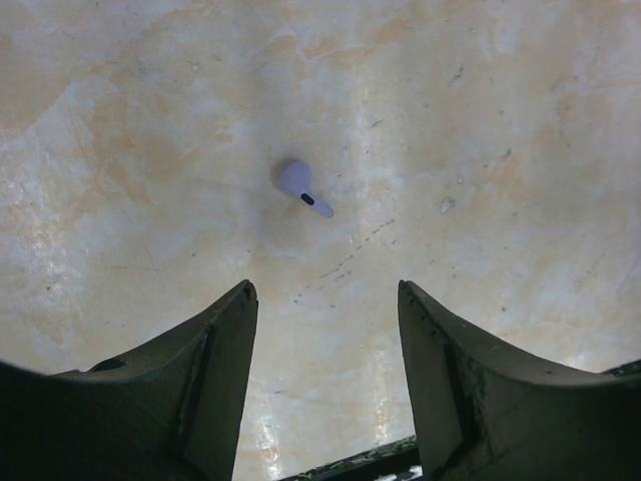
the lavender earbud left-right offset from the gripper axis ... 0.6 inches to the left
the lavender earbud forward offset from the gripper tips along the gripper's pointing direction ... 2.3 inches
